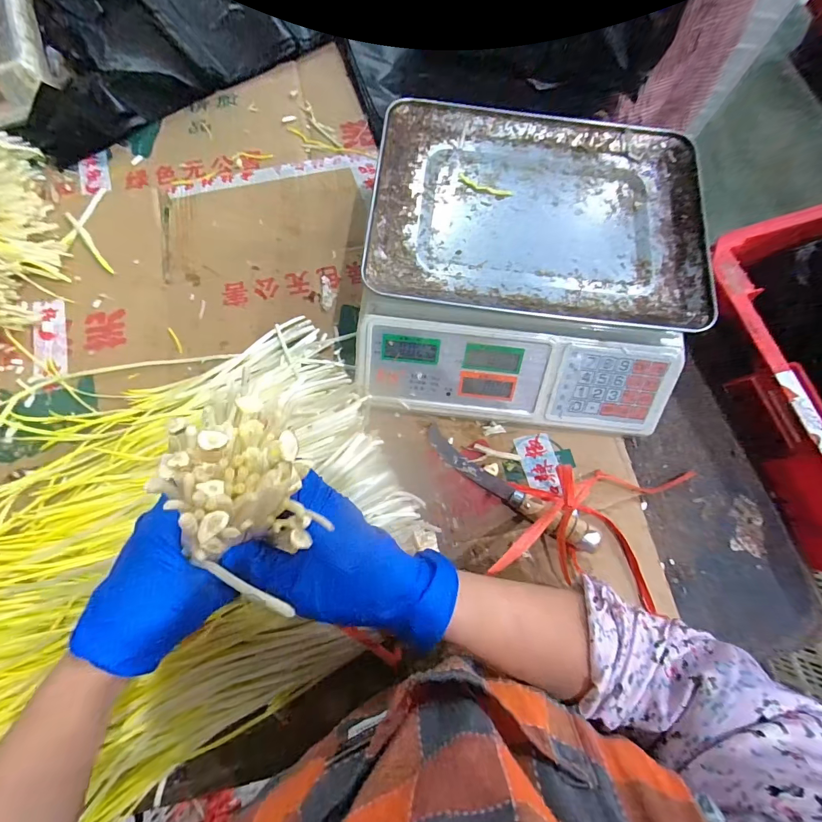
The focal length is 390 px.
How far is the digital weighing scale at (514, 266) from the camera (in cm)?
42.9
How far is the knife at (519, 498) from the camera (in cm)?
41.0
